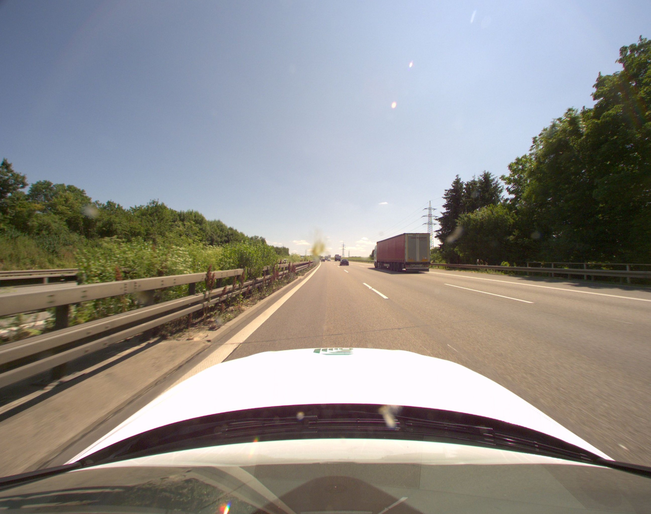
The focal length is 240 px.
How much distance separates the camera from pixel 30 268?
2090 centimetres

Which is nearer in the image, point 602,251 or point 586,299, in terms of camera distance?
point 586,299

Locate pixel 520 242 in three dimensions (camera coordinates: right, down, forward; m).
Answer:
(17.88, -1.25, 22.83)

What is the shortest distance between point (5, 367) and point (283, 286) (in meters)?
10.5

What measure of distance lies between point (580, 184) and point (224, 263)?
29.7 m

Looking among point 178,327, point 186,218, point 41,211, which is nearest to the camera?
point 178,327

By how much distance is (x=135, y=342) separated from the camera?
4.06 metres

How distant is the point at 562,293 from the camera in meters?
10.4

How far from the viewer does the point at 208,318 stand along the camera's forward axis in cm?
546

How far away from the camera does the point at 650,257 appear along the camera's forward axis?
14730 millimetres

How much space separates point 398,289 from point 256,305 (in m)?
7.08

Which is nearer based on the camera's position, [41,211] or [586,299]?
[586,299]

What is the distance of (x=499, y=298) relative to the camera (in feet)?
30.1

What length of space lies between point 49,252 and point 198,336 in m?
31.3

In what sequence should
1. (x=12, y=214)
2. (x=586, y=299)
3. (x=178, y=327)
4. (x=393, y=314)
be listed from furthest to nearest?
(x=12, y=214) → (x=586, y=299) → (x=393, y=314) → (x=178, y=327)

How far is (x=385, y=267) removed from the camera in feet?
111

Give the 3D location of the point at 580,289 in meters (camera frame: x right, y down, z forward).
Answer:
(11.68, 1.55, 11.35)

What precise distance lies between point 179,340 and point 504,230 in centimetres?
2963

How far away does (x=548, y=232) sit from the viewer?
2256 centimetres

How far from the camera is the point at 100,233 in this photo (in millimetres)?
32501

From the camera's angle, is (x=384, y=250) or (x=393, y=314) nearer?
(x=393, y=314)

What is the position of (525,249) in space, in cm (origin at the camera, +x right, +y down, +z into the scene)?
(1864, -60, 2324)

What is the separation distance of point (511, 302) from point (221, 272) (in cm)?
933
